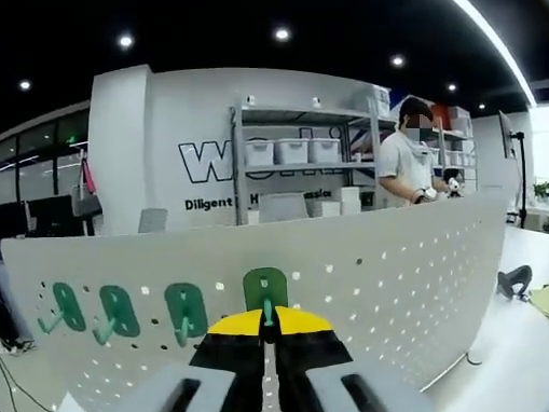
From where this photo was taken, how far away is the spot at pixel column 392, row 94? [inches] 120.8 in
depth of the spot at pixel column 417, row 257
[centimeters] 18.5 cm
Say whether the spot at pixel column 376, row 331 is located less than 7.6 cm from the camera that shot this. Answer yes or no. no
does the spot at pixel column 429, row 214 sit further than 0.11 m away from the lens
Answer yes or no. yes
